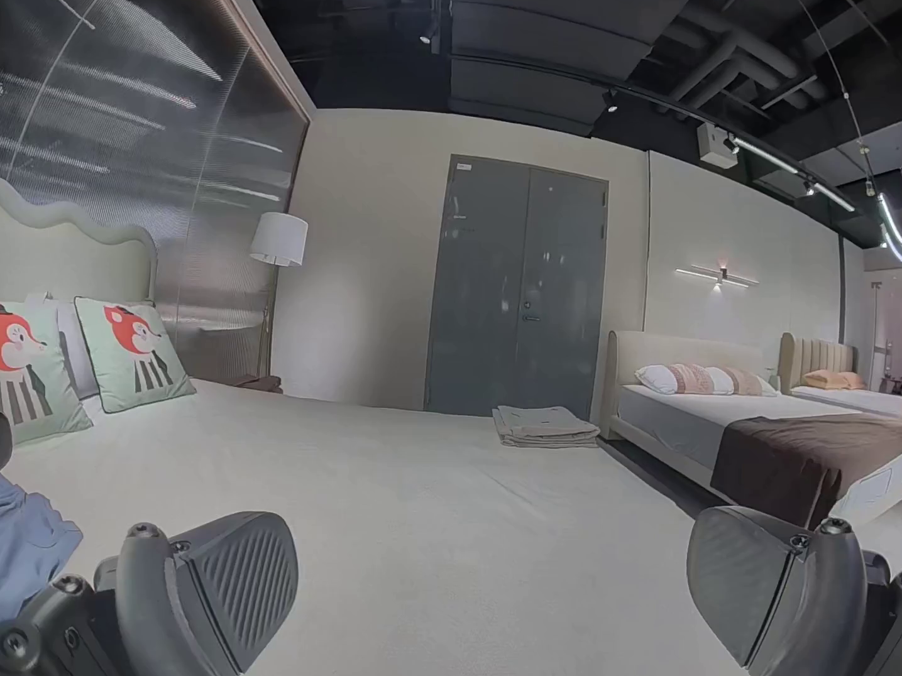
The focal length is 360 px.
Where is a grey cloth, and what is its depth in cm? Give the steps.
Location: (554, 426)
Endpoints: (496, 426), (596, 427)
Size in pixels = sqrt((596 - 496)^2 + (427 - 426)^2) = 100 px
True size: about 31.4 cm
Distance = focal length * true size / size in pixels = 360 * 31.4 / 100 = 113.0 cm
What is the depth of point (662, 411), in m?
2.164
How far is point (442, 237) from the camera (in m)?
2.834
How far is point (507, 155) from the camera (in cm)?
289.0
